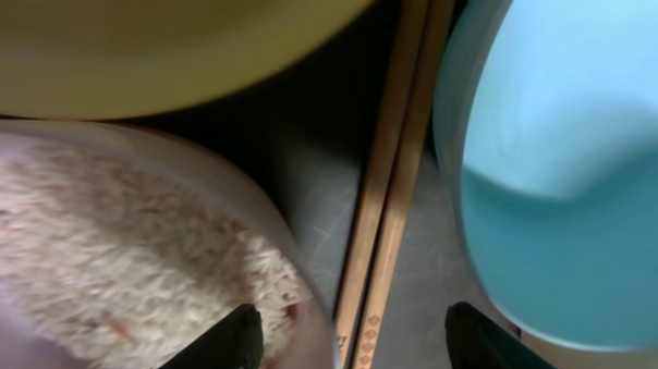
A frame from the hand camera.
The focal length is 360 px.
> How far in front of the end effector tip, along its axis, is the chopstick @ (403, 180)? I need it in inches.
about 1.4 in
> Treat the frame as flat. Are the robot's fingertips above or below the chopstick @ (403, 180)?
below
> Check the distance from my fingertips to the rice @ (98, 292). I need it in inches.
about 3.3 in
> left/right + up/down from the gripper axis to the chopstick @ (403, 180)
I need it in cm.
right 1.8 cm, then up 2.6 cm
